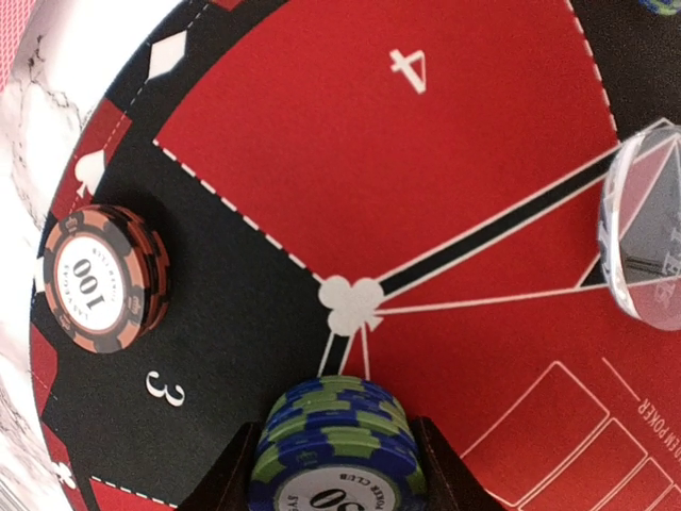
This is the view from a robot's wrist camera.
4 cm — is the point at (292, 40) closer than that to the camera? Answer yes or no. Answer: no
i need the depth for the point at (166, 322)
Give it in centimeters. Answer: 9.7 cm
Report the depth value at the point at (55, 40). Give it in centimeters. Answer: 9.4 cm
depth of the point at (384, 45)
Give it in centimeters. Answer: 8.4 cm
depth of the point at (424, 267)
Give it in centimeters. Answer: 8.9 cm
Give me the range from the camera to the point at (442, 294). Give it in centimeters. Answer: 8.9 cm
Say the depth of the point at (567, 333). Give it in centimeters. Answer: 8.7 cm
